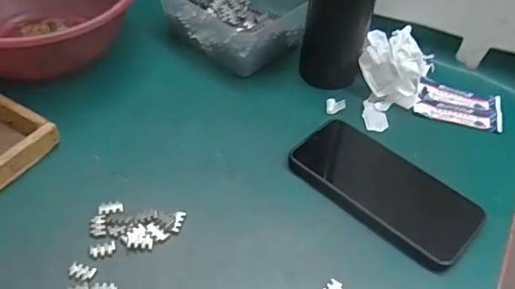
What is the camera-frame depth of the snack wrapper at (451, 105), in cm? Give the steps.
Opposite edges: (418, 95), (502, 116)
True size parallel to the image plane ≈ 9.1 cm
Size in the image = √((502 - 418)² + (116 - 95)²) = 87 px
Focal length ≈ 510 px
Depth = focal length × true size / size in the image = 510 × 9.1 / 87 = 53.3 cm
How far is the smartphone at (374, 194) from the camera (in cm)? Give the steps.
Opposite edges: (305, 138), (467, 246)
True size parallel to the image plane ≈ 16.9 cm
Size in the image = √((467 - 305)² + (246 - 138)²) = 195 px
Depth = focal length × true size / size in the image = 510 × 16.9 / 195 = 44.2 cm
